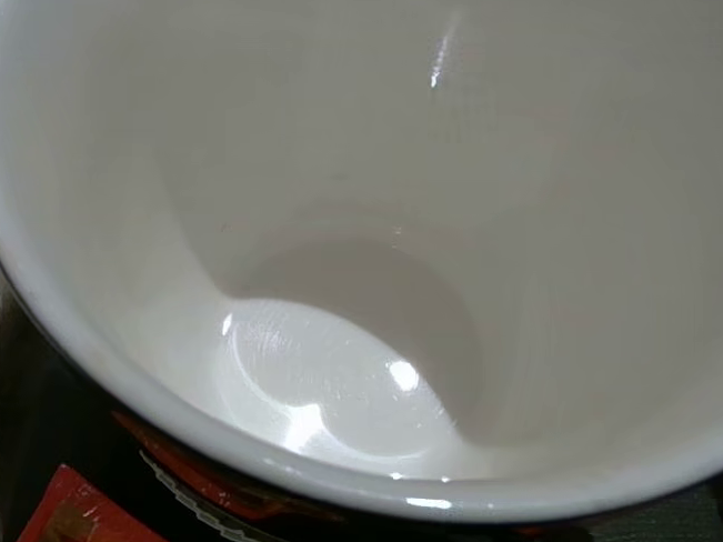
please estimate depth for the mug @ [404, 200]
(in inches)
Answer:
5.4 in
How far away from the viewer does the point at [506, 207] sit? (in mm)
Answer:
127 mm
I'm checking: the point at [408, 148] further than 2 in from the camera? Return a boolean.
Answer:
true
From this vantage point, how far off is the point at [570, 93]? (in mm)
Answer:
111 mm
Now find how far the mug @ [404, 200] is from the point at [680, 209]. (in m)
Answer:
0.051 m
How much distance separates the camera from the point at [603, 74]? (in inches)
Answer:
4.2 in
